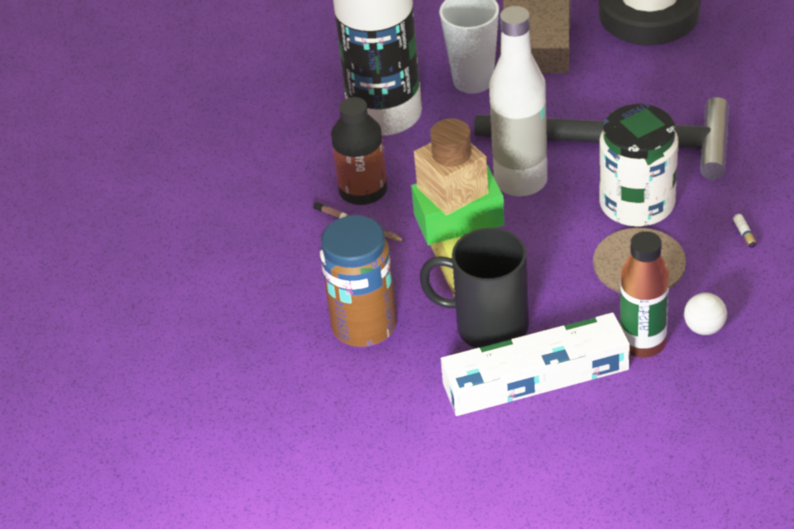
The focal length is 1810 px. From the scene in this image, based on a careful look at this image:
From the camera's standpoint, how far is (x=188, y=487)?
177.2 cm

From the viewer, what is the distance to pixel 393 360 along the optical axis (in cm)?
186.7

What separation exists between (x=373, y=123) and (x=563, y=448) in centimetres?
43.7

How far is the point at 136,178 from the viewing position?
2093 mm

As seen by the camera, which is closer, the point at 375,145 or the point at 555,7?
the point at 375,145

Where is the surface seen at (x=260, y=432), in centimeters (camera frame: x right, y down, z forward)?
(-13.7, 16.8, 181.3)

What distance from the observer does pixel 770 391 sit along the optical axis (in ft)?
5.91

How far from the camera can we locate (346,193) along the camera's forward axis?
6.656ft

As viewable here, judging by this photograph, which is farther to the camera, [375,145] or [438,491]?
[375,145]

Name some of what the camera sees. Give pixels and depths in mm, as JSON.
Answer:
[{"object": "box", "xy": [535, 364], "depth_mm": 1795}, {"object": "mug", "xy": [485, 299], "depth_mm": 1811}]

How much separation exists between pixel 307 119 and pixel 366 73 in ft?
0.42

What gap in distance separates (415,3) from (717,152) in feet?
1.56

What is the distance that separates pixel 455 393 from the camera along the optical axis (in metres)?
1.78

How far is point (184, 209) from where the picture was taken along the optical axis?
6.724 ft

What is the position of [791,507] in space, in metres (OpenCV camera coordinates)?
(0.370, 0.228, 1.702)

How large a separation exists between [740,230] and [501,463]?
1.311ft

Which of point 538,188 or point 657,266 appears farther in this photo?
point 538,188

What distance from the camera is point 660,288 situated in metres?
1.78
